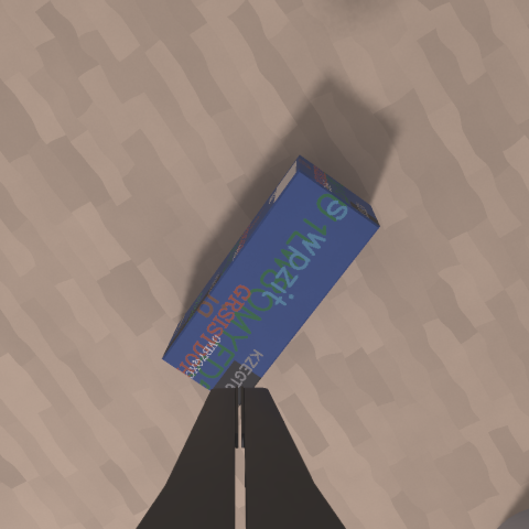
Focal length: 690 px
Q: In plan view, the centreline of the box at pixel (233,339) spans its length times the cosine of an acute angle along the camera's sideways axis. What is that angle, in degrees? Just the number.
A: 55
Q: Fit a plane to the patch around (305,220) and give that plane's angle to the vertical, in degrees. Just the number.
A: 90
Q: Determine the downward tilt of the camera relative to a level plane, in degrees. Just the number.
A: 73
